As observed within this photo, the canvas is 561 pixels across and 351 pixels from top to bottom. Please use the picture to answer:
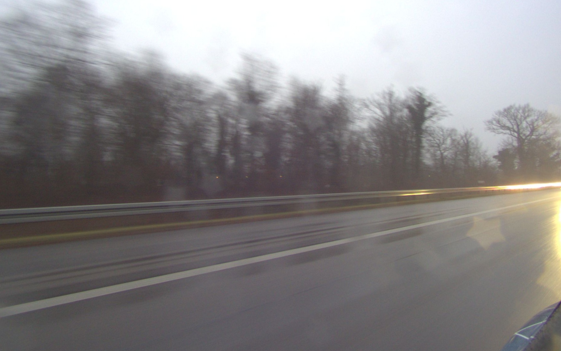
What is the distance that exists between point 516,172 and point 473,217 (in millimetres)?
81567

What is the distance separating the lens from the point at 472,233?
8653mm

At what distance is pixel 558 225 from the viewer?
33.8 feet

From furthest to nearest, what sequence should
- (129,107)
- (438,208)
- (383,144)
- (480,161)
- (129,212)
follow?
(480,161) > (383,144) > (129,107) > (438,208) > (129,212)

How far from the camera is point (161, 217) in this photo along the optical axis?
1400 cm

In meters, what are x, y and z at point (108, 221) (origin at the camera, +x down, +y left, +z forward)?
(1.75, 6.83, 12.47)

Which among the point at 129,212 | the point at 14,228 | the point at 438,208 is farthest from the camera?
the point at 438,208

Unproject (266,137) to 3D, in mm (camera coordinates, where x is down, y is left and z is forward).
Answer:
(-4192, 1615, 37039)

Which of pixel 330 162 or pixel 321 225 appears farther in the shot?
pixel 330 162

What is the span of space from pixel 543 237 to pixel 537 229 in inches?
57.7

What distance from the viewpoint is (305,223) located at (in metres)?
10.1

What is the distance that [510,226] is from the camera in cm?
1019

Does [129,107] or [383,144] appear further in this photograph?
[383,144]

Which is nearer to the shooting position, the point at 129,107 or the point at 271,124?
the point at 129,107

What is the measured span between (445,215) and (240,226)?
837 cm

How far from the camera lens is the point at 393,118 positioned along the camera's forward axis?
69315 mm

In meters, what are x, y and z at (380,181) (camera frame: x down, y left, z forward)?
(0.73, -11.90, 38.66)

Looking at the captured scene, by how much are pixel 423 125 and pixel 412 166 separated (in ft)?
25.0

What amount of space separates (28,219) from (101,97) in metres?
20.4

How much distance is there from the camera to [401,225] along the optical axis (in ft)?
33.0

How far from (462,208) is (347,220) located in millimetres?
7977

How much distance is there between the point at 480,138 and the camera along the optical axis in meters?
69.4

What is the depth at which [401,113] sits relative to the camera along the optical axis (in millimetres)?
55363
